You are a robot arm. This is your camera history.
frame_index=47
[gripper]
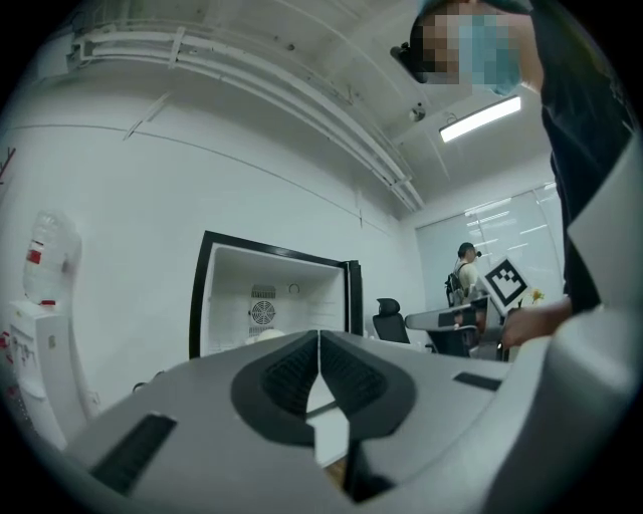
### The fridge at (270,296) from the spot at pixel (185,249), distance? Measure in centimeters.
roughly 60.6 cm

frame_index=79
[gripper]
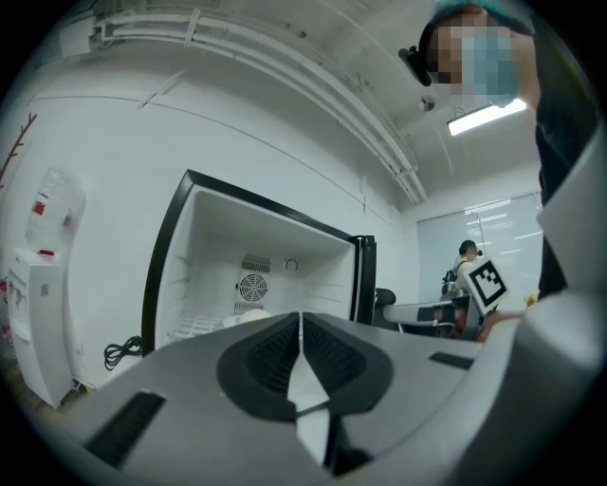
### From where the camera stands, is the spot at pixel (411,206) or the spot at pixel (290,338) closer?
the spot at pixel (290,338)

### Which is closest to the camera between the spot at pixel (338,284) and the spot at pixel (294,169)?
the spot at pixel (338,284)

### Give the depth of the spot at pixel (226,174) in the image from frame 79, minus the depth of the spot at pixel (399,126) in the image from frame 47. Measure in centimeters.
-91.3 cm

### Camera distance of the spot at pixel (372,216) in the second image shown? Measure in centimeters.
roughly 171.6 cm

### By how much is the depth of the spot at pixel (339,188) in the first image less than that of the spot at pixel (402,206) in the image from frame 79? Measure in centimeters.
74.5 cm

